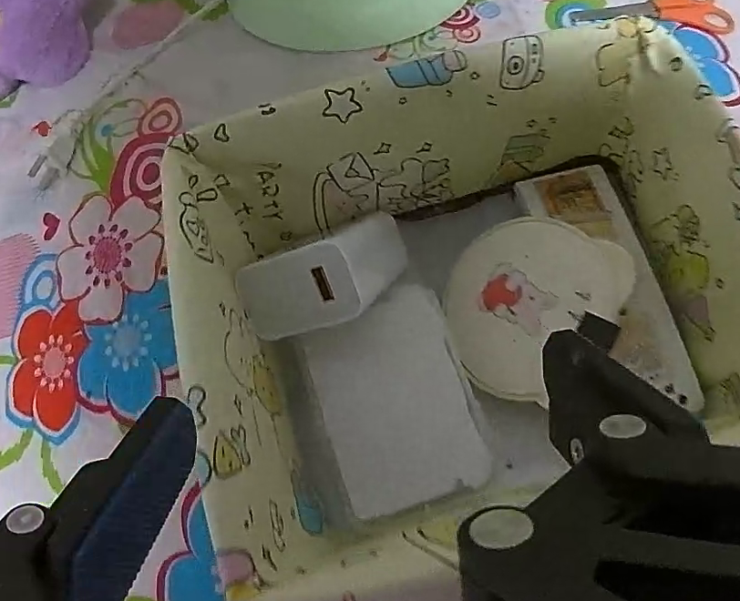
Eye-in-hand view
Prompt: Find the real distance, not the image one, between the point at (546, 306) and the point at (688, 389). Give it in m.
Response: around 0.070 m

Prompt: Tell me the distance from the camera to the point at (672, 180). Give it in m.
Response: around 0.198 m

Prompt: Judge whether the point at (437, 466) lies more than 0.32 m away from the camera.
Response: nope

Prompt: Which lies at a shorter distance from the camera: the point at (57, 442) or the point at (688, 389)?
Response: the point at (688, 389)

